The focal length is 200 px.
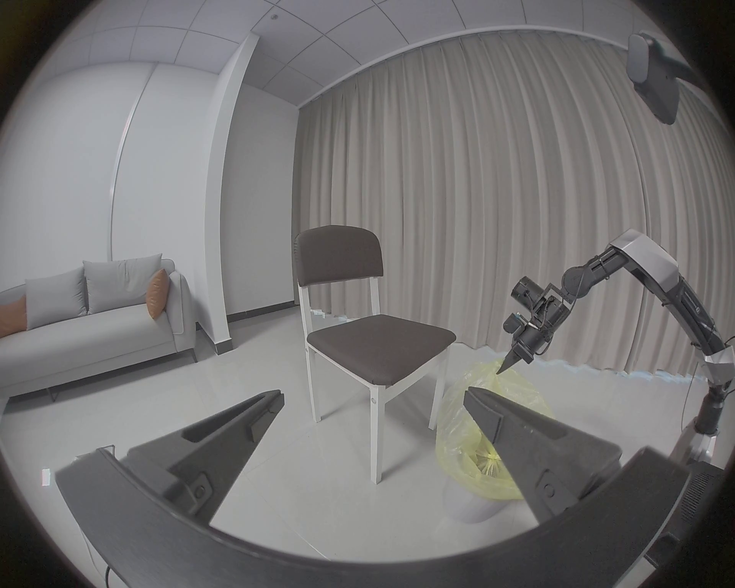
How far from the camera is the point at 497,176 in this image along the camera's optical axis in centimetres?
116.2

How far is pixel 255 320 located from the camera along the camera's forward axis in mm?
2054

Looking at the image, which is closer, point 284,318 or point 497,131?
point 497,131

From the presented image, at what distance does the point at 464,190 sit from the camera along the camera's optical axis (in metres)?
1.28

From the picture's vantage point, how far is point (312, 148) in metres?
2.08

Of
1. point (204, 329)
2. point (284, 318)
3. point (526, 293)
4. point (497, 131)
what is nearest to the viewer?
point (526, 293)

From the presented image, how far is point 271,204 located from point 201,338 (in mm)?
1684

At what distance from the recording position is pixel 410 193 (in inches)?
59.88

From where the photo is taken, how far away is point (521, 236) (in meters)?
1.12

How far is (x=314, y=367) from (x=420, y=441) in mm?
510

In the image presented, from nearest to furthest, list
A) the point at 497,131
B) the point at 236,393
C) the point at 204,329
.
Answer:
the point at 236,393, the point at 497,131, the point at 204,329

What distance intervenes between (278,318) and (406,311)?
1419 millimetres

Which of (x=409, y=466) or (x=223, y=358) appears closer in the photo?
(x=409, y=466)

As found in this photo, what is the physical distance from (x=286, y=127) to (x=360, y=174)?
1.51 m

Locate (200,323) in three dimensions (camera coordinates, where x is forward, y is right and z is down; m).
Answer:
(1.410, -1.469, 0.241)

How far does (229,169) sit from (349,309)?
6.730 feet

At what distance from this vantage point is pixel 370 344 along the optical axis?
1.850ft

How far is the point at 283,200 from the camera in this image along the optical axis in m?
2.27

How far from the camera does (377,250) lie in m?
0.83

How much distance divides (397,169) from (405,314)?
1.30m

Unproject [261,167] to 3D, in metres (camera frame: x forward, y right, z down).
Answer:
(1.940, -1.278, -1.540)

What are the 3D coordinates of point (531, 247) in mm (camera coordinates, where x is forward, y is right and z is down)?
(1086, 1105, -326)
